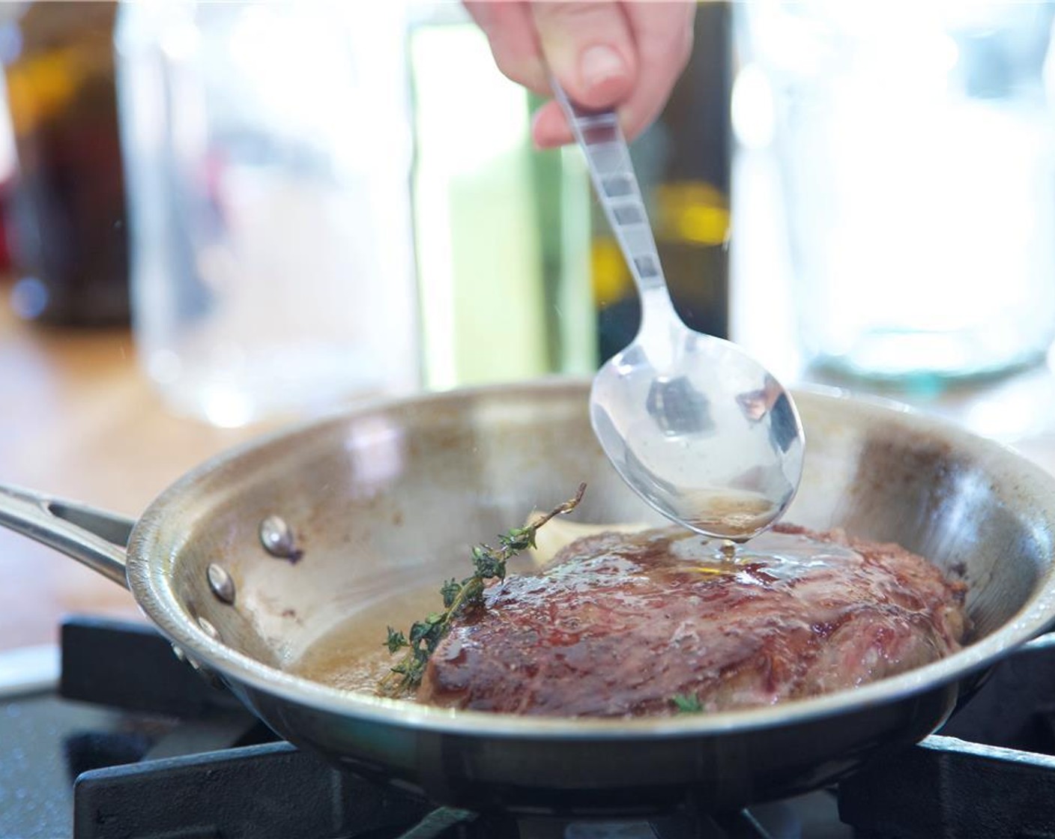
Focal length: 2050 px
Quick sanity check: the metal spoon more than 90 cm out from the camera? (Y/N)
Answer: N
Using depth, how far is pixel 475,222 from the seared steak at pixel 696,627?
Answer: 34.9 cm
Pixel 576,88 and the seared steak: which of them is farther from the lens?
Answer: Pixel 576,88
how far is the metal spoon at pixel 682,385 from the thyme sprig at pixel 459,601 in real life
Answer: 12.6 cm
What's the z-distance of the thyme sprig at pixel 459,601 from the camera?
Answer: 51.9 cm
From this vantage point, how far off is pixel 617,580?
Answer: 52.5 cm
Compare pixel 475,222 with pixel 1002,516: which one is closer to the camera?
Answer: Pixel 1002,516
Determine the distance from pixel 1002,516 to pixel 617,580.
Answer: 10.7 cm
